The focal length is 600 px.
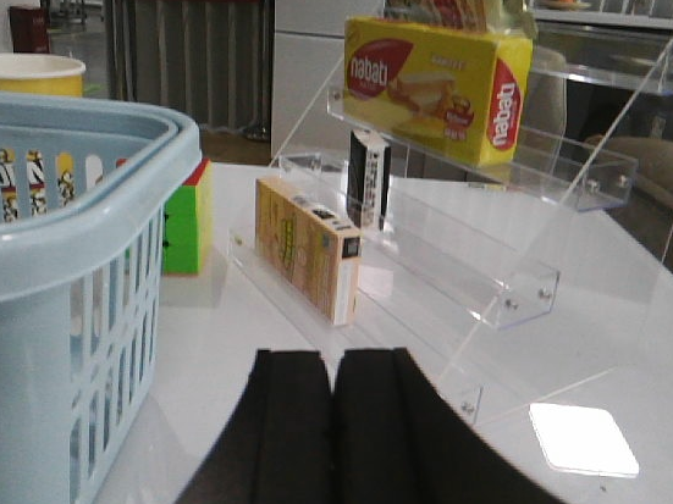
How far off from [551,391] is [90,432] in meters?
0.320

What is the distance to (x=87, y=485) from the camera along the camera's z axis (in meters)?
0.305

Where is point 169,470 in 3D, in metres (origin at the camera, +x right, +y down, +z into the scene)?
(-0.098, 0.128, 0.358)

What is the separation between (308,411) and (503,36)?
41.7 centimetres

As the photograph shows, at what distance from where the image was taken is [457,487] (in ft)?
0.245

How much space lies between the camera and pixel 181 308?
0.522 m

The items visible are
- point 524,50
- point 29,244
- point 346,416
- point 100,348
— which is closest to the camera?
point 346,416

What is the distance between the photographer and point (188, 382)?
0.432 metres

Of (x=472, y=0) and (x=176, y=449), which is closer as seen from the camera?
(x=176, y=449)

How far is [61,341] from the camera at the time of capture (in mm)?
237

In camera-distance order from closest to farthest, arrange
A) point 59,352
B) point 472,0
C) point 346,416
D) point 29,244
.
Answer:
point 346,416 → point 29,244 → point 59,352 → point 472,0

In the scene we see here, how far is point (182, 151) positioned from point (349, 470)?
10.11 inches

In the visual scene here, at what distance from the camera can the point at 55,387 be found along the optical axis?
9.66 inches

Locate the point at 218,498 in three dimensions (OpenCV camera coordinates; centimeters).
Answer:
(-1.4, 3.0, 7.4)

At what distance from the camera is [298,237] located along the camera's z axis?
1.727ft

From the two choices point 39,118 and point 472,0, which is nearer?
point 39,118

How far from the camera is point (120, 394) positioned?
1.123 ft

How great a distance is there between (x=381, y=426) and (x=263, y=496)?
2.3 cm

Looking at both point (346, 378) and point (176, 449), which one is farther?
point (176, 449)

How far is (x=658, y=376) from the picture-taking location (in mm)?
485

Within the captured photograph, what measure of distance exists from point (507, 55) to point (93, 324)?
32.7cm

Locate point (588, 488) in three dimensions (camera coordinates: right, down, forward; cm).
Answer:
(15.0, 14.1, 37.1)

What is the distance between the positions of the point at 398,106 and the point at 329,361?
226 millimetres
